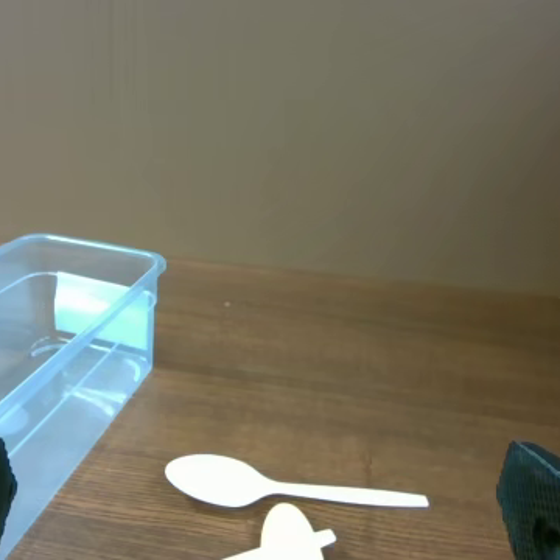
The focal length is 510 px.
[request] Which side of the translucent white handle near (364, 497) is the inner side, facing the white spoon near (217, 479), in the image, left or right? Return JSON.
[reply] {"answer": "left"}
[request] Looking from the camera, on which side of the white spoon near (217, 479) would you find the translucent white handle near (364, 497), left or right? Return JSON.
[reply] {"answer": "right"}
